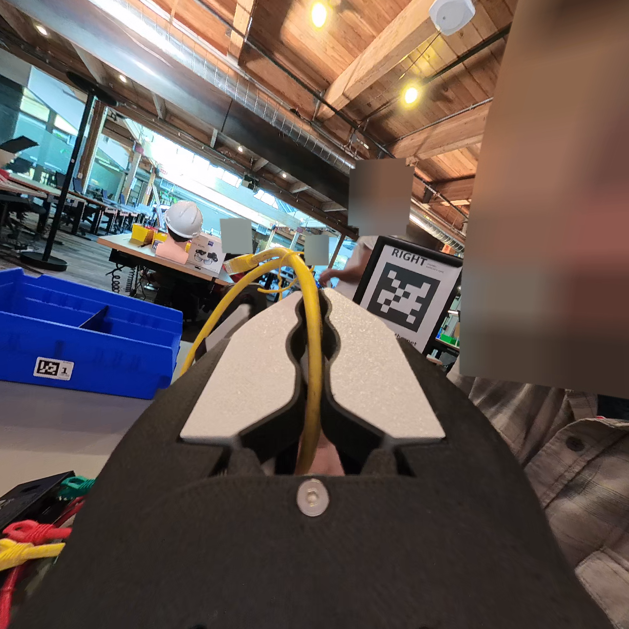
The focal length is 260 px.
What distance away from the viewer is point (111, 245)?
142.5 centimetres

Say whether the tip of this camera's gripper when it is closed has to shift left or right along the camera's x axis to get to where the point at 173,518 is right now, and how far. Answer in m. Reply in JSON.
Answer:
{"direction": "left", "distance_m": 0.025}

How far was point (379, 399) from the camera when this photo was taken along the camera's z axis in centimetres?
7.2

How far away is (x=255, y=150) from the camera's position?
3889 millimetres

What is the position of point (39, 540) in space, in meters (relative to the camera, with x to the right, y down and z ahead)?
(-0.185, 0.152, 0.177)

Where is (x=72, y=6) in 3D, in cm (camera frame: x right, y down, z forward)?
(-259.2, -330.5, 282.8)

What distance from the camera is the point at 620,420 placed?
241 millimetres

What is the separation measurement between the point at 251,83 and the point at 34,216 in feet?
14.537

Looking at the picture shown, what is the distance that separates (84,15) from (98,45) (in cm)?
25.6

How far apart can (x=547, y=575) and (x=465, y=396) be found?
3.6 centimetres

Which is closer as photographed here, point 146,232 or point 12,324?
point 12,324

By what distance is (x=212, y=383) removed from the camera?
7.7 centimetres

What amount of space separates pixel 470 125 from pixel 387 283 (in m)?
3.334

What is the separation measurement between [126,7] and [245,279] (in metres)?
4.191

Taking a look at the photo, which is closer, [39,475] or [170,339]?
[39,475]

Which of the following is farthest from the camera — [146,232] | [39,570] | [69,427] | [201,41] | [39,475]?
[201,41]

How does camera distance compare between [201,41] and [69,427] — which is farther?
[201,41]

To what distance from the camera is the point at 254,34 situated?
10.461ft

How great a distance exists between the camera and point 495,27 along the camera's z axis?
2.156 meters

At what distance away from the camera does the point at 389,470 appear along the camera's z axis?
0.056m

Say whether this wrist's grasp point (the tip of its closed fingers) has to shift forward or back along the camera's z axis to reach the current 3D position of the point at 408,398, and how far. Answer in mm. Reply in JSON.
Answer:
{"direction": "back", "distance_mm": 70}

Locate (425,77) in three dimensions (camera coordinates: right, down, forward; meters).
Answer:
(1.202, -2.581, 2.869)

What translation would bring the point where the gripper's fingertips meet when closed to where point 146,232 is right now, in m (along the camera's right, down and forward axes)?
(-1.224, -0.586, 1.777)

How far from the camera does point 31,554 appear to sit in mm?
169

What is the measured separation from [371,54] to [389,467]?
368.6cm

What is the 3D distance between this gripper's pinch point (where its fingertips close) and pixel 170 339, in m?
0.563

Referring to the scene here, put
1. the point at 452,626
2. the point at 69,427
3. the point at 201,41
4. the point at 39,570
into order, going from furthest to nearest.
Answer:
the point at 201,41
the point at 69,427
the point at 39,570
the point at 452,626
